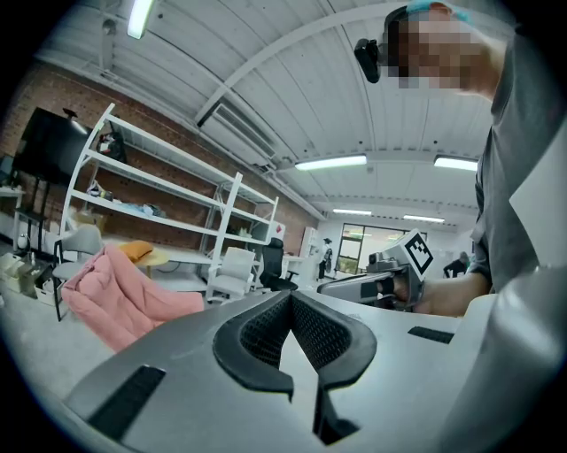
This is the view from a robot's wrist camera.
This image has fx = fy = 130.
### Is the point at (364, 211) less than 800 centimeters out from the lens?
Yes.

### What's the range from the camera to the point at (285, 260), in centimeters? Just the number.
349.6

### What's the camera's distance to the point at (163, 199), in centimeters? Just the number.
161.5

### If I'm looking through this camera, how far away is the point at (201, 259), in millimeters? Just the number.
1682

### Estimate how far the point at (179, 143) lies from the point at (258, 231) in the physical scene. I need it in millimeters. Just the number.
2280

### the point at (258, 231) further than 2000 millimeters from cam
Yes.

